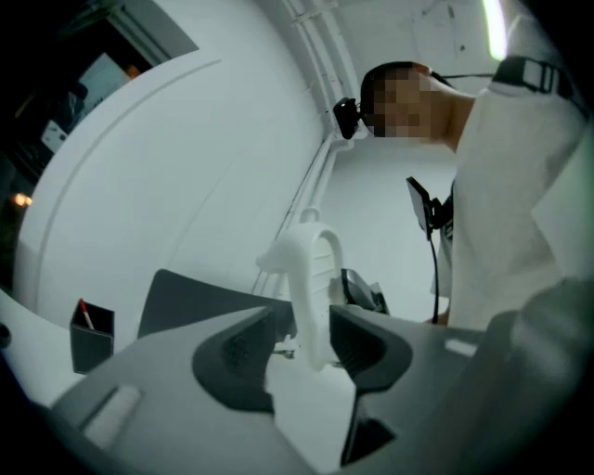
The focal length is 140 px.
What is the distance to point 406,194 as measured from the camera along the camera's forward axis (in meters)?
1.107

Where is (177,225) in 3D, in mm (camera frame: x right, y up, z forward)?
(-446, 45, 421)

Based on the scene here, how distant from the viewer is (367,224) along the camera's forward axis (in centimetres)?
108.9

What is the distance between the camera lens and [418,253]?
33.74 inches

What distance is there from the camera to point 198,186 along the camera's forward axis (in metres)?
0.463

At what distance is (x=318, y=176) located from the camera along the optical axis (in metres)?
1.337

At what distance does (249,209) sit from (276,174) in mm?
302

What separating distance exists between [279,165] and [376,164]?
3.945ft

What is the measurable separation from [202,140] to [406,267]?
1.372 metres

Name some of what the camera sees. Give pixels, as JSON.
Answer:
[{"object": "handle", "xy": [311, 277]}]

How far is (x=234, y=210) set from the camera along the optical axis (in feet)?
2.061

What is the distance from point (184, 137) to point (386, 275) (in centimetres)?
132.1

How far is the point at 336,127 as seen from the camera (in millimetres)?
1281

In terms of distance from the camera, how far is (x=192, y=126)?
1.232 feet

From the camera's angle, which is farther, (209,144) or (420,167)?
(420,167)

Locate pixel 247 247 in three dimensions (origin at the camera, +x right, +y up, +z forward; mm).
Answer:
(-278, -50, 730)

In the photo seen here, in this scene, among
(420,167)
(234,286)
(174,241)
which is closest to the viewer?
(174,241)

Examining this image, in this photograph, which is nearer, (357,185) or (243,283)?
(243,283)
